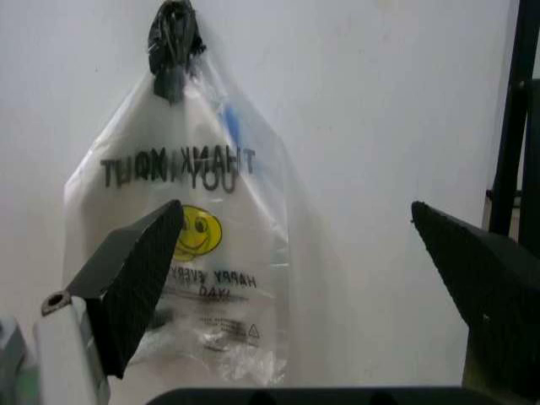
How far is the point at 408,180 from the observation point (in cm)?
44.5

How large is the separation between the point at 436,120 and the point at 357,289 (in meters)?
0.243

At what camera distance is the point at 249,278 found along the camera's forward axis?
0.413 meters

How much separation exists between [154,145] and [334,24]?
1.009ft

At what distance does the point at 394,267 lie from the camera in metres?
0.466

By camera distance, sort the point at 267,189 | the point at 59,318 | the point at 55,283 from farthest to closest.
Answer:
the point at 55,283
the point at 267,189
the point at 59,318

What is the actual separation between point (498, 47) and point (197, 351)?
1.967 feet

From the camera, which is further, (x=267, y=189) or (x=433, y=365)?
(x=433, y=365)

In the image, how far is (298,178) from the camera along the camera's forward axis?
44.4 cm

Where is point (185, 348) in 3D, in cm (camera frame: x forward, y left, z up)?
(47.1, 14.1, -18.4)

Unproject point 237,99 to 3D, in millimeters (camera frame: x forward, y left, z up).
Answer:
(426, 46, 124)

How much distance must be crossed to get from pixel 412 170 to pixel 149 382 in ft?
1.765

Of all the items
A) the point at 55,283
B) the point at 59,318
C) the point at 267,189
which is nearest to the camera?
the point at 59,318

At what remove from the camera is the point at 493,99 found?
0.427m

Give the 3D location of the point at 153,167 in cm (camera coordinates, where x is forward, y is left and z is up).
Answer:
(43.0, 17.8, 4.5)

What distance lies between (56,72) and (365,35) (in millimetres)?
478

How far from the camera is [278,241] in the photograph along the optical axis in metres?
0.387

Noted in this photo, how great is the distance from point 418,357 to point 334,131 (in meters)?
0.344

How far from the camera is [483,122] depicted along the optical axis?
0.432 meters

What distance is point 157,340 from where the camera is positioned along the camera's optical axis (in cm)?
46.8

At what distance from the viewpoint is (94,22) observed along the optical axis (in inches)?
16.15

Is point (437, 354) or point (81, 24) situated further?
point (437, 354)

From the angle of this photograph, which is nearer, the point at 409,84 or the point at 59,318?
the point at 59,318
